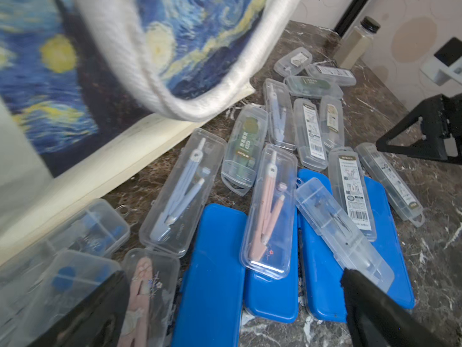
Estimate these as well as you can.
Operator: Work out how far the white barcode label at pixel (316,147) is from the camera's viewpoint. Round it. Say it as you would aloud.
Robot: thirty-two centimetres
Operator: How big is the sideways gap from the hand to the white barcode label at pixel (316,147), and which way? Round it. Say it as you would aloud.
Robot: right twelve centimetres
